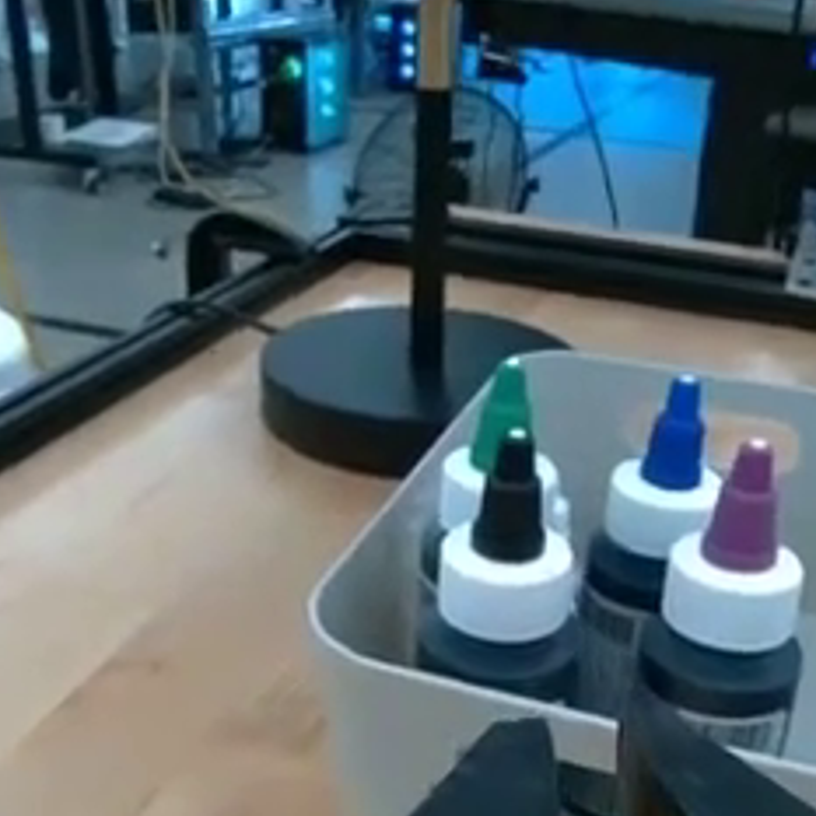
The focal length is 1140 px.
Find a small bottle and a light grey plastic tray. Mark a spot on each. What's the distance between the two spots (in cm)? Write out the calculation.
Small bottle: at (723, 660), depth ≈ 23.3 cm
Light grey plastic tray: at (418, 726), depth ≈ 23.1 cm
Gap across the image ≈ 6.4 cm
Depth gap = 23.3 - 23.1 = 0.2 cm
Total distance = √(gap across the image² + depth gap²) = √(6.4² + 0.2²) = 6.4 cm
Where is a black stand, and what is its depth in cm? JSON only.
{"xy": [372, 379], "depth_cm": 50.3}
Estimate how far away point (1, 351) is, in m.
1.190
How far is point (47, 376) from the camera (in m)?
0.507
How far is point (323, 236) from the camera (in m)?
0.722
